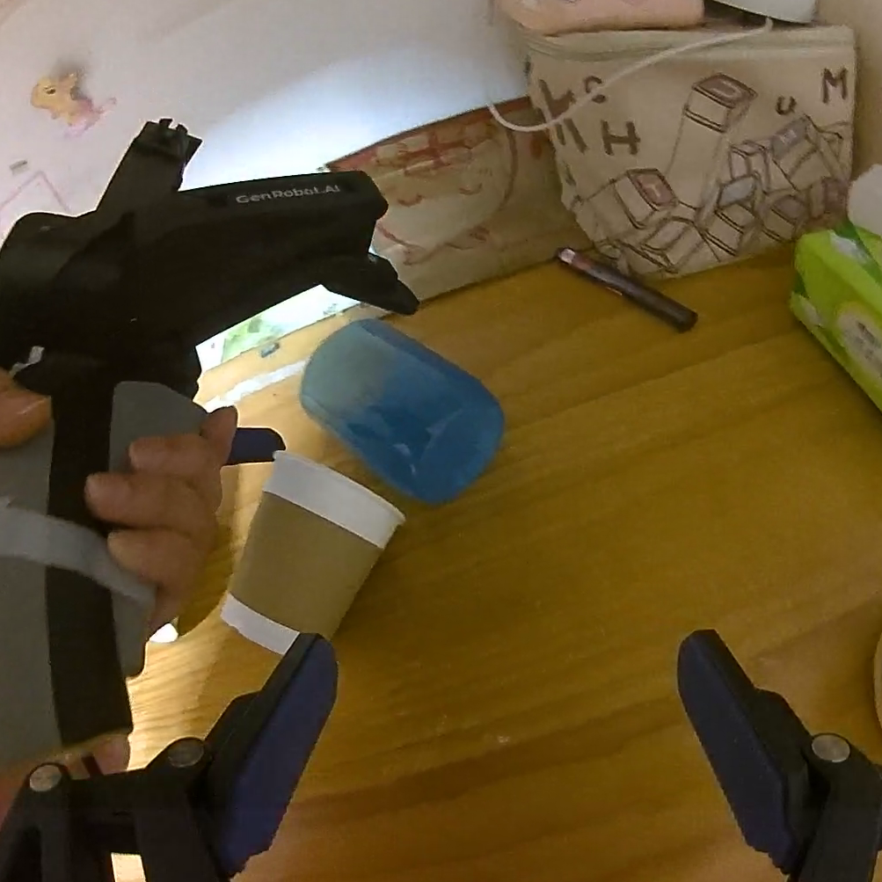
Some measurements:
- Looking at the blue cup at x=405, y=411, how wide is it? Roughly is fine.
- Around 64 mm
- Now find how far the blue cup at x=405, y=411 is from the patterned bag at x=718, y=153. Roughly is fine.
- Around 227 mm
